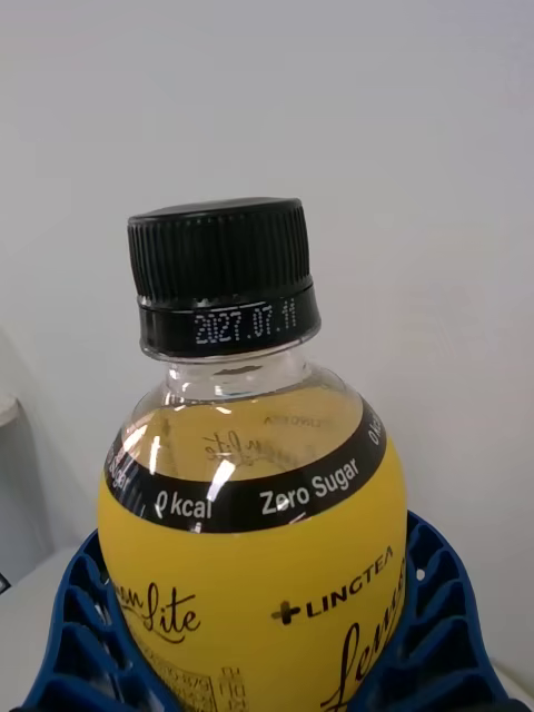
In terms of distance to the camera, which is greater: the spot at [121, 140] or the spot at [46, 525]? The spot at [46, 525].
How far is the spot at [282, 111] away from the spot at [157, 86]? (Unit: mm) 89mm.
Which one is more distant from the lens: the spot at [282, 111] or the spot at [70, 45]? The spot at [70, 45].
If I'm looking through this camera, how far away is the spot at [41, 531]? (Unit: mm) 826mm.
